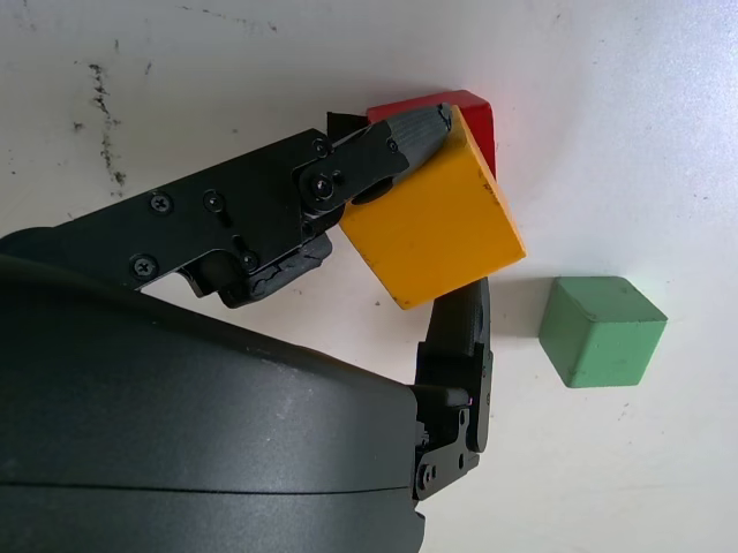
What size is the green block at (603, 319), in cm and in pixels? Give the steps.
True size ≈ 6.2 cm
Opposite edges: (603, 277), (603, 386)
Apparent size = 386 - 277 = 109 px
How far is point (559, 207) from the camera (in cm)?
24.3
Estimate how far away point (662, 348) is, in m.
0.289
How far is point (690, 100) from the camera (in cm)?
22.4
